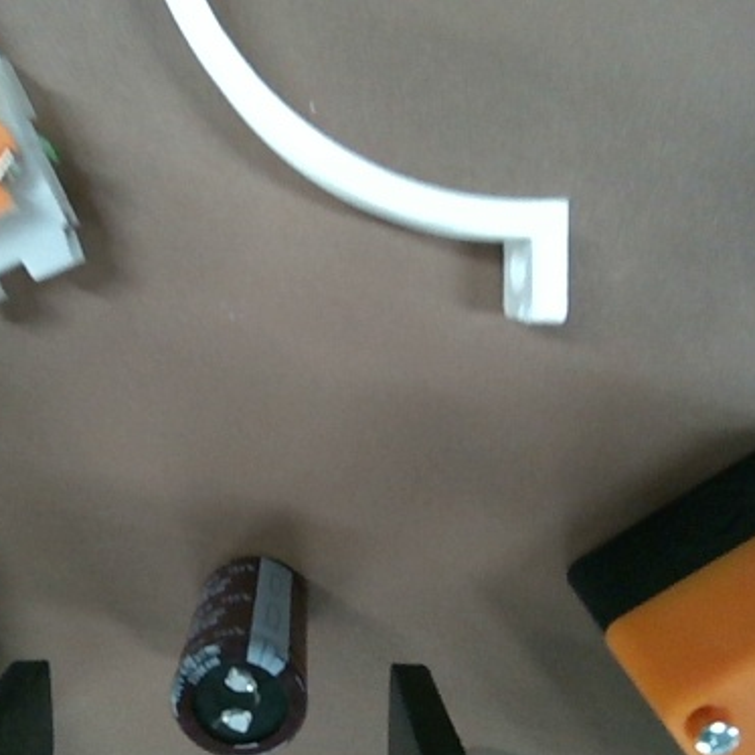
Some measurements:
Operator: If columns are counted from the image's left edge, is the capacitor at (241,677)'s column number minus the white curved bracket's positive or negative? Answer in JSON.
Robot: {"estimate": "negative"}
Operator: Would rotating the camera to the left push the capacitor further from the centre of view? Answer in JSON.
Robot: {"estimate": "no"}
Operator: Reading the picture downward from its upper edge, which comes last, the white curved bracket or the capacitor? Answer in JSON.
Robot: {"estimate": "the capacitor"}
Operator: If you pan a magnifier downward starting at the photo's top edge, which of the white curved bracket or the capacitor does it pass over first? Answer in JSON.
Robot: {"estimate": "the white curved bracket"}
Operator: To put the white curved bracket dead centre, is aiming the camera a bit more to the right the correct fix? Answer in JSON.
Robot: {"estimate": "yes"}
